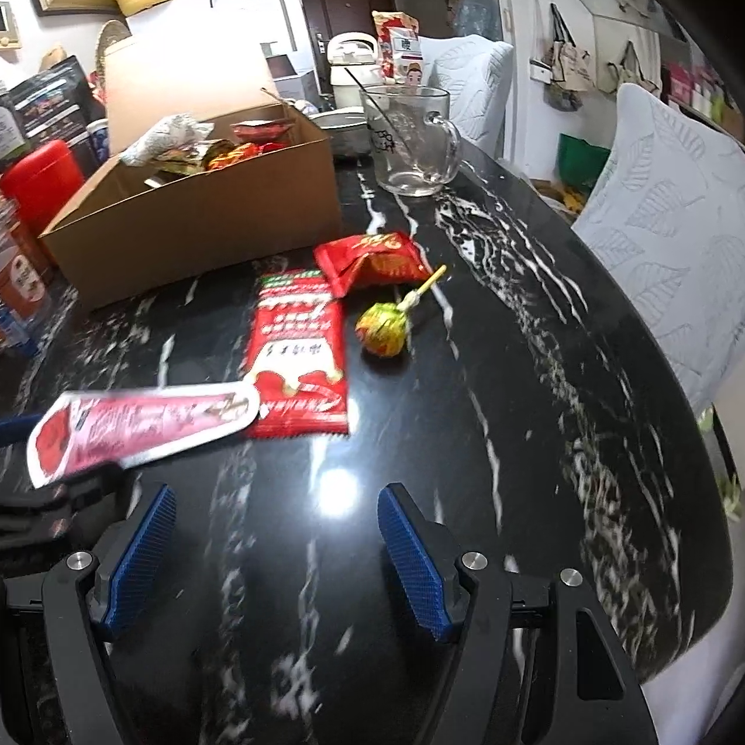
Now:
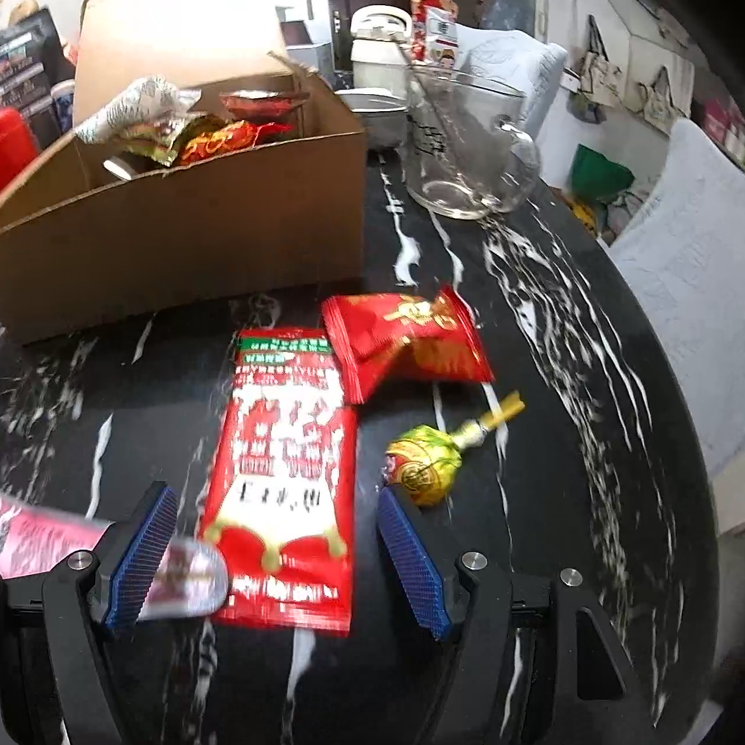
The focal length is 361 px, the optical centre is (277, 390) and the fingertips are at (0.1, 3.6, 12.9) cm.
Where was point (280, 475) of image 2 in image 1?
[294, 338]
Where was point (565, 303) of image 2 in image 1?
[502, 239]
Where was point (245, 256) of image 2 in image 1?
[261, 228]
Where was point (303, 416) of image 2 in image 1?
[306, 308]
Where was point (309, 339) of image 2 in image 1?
[307, 271]
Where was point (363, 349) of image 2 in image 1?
[341, 268]
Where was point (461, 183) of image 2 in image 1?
[417, 171]
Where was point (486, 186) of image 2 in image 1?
[434, 168]
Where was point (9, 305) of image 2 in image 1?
[85, 276]
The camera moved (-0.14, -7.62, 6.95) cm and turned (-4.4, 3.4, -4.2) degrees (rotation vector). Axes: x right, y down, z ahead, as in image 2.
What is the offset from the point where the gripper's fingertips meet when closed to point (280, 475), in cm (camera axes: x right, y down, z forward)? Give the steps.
In image 1: (294, 338)
Lens distortion: small
With the camera's turn undone = (294, 338) rotated by (4.4, -3.4, 4.2) degrees = (277, 310)
Disparity in y = 310 - 475 = -165 px
Pixels from centre = 310 - 390 = -80 px
Depth = (focal length × move down - pixels from centre × move ahead) / disparity = (361 × (-7.62) - (-80) × 6.95) / (-165) = (-2750.82 - (-556)) / (-165) = -2194.82 / (-165) = 13.3 cm
Right of the camera = (x - centre x) × depth / focal length = (280 - 277) × 13.3 / 361 = 0.1 cm
Down from the camera = (y - centre y) × depth / focal length = (475 - 390) × 13.3 / 361 = 3.1 cm
Offset = (right, down, depth) - fingertips = (0.1, 3.1, 13.3) - (0.1, 3.6, 12.9) = (0.0, -0.5, 0.4) cm
Between the fingers? yes
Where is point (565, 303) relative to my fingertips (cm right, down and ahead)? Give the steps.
In image 1: (502, 239)
Lens distortion: too large to triangulate
Depth ≈ 17.3 cm
Right of the camera ≈ 18.6 cm
Down from the camera ≈ -5.6 cm
Offset = (right, down, depth) - fingertips = (18.6, -5.6, 17.3) - (0.1, 3.6, 12.9) = (18.5, -9.2, 4.4) cm
Between the fingers? no
